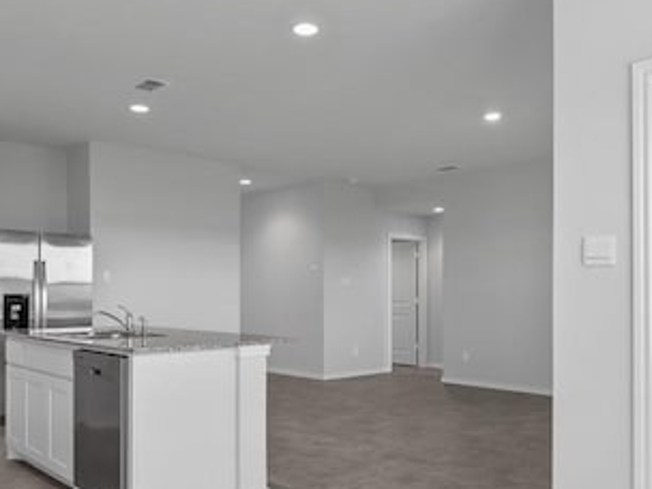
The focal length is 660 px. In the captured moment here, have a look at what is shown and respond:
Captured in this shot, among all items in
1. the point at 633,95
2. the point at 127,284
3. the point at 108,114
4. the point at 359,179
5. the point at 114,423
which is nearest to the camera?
the point at 633,95

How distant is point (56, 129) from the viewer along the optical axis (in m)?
6.20

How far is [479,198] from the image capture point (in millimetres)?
8392

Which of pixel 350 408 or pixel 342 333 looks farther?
pixel 342 333

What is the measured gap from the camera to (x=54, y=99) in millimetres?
5251

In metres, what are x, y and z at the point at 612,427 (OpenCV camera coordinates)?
(1.14, 0.74, 2.63)

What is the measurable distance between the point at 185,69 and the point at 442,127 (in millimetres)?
2650

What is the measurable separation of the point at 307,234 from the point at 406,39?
5.25 metres

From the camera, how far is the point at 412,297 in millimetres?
10545

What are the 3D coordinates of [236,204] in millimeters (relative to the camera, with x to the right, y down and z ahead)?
(-1070, -462, 7867)

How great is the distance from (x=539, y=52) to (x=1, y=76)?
367 centimetres

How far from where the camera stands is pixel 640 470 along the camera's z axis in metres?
2.52

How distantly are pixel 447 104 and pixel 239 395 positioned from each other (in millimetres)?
3096

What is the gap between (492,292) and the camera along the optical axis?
324 inches

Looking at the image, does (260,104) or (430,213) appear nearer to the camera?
(260,104)

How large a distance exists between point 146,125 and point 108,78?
132 cm

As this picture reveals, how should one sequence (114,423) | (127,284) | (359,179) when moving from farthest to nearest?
(359,179) > (127,284) > (114,423)

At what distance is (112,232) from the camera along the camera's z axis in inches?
263

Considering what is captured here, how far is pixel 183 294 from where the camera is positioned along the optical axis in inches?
287

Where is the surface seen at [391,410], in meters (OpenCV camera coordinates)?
(0.65, 1.68, 6.55)

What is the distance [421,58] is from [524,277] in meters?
4.22

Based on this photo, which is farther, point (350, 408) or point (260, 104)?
point (350, 408)

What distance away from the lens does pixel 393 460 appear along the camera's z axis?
460 cm
